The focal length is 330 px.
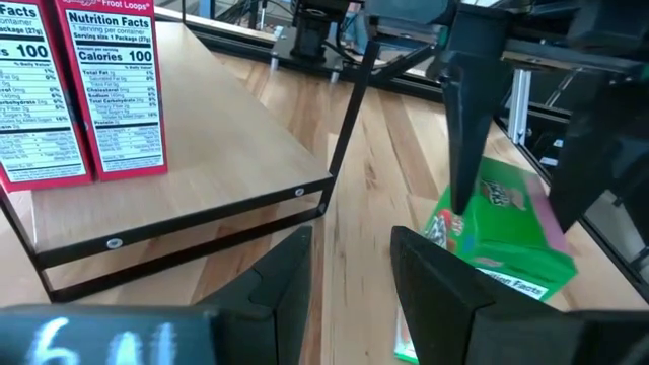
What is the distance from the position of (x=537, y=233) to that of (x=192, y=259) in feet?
0.707

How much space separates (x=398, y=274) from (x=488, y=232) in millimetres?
66

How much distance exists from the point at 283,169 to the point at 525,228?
0.179 metres

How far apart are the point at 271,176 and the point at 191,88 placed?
0.163 m

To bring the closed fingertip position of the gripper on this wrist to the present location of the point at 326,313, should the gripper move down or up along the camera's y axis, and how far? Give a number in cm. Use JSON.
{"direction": "down", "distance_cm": 7.0}

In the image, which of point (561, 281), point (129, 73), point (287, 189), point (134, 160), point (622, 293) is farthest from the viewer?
point (622, 293)

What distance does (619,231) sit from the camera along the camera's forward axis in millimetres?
2047

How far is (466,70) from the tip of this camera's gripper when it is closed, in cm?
9.1

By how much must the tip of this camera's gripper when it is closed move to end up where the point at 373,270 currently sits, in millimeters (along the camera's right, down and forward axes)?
(28, 50, 159)

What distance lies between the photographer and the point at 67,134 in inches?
7.31

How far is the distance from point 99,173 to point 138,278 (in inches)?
2.86

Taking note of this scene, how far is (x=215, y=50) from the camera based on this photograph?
57.2cm

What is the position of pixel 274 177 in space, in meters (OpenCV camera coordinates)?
(-0.041, -0.006, 0.260)

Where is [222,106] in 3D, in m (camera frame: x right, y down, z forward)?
(-0.105, -0.079, 0.330)

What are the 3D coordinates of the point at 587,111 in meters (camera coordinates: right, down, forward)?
(0.132, -0.038, 0.165)

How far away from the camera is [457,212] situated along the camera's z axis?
164mm

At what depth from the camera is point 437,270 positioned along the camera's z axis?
0.074m

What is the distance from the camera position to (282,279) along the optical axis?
6.8cm

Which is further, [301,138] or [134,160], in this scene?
[301,138]

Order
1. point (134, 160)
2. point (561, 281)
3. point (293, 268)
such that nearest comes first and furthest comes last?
point (293, 268) < point (561, 281) < point (134, 160)

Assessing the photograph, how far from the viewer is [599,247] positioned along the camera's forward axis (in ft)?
1.192

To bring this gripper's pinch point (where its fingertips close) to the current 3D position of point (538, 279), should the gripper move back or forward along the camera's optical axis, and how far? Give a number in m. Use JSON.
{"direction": "forward", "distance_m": 0.035}

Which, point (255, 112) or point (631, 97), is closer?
point (631, 97)

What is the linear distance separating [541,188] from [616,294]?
0.771 ft

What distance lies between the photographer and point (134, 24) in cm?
17.0

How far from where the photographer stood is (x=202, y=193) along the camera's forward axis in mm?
229

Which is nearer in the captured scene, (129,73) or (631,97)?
(631,97)
